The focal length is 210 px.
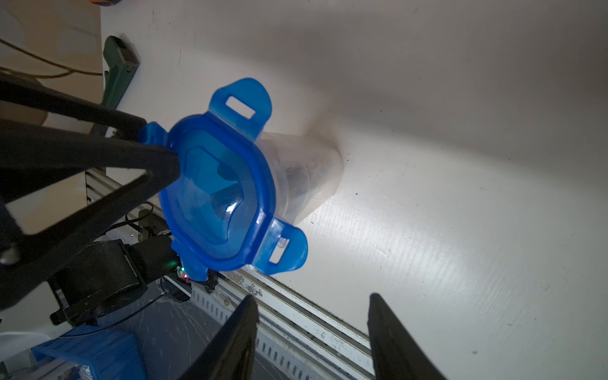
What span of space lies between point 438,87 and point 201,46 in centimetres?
29.7

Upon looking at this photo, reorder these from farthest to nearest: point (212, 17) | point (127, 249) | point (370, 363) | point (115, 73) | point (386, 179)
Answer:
point (115, 73) → point (127, 249) → point (212, 17) → point (370, 363) → point (386, 179)

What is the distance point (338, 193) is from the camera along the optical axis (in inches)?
9.61

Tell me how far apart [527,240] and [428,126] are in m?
0.12

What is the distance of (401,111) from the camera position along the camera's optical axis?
8.17 inches

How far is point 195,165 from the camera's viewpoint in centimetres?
11.6

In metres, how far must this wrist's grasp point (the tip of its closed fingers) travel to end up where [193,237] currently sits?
0.08

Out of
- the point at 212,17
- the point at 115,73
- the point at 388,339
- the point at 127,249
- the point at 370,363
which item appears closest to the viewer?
the point at 388,339

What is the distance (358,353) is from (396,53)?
0.32 meters

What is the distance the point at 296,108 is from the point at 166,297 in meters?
0.41

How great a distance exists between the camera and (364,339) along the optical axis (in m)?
0.26

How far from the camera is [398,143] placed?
0.697 feet

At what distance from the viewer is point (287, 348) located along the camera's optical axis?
0.30 meters

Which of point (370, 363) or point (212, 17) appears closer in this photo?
point (370, 363)

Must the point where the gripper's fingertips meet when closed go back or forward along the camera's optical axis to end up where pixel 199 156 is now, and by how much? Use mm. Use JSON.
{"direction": "forward", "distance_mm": 19}

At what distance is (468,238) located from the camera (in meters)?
0.20

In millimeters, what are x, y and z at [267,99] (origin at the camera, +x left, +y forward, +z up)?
(20, 104, 40)

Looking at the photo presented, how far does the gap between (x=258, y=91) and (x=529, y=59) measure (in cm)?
21.4

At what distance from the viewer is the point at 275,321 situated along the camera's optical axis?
30.9 cm

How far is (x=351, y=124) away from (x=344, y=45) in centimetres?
7.5

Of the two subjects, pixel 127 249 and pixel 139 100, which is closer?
pixel 127 249

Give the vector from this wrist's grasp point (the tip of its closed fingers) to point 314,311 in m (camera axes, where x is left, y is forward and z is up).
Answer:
(-0.006, 0.184, -0.103)

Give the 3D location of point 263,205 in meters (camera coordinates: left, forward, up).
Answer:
(0.022, 0.103, -0.009)

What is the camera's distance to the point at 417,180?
0.690 ft

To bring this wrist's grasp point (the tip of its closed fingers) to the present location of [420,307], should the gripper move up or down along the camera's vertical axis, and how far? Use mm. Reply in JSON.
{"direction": "down", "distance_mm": 70}

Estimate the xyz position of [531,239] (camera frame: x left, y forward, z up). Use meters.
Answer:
(-0.191, 0.183, -0.044)

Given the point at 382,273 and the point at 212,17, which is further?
the point at 212,17
